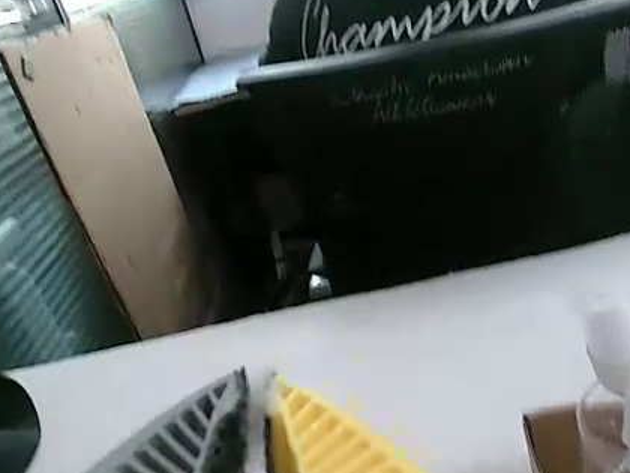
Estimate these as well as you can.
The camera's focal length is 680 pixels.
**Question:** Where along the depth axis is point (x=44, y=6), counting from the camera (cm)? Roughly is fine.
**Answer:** Somewhere near 124 cm.

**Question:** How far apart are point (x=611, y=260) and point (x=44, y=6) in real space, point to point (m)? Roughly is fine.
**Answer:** Estimated: 1.11 m.

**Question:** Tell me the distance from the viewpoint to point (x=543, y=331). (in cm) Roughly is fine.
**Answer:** 47 cm, roughly.

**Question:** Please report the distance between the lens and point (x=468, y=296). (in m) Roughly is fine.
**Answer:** Close to 0.53 m.

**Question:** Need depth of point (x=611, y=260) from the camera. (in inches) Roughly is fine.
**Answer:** Looks like 21 in.

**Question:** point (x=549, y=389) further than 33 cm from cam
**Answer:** yes

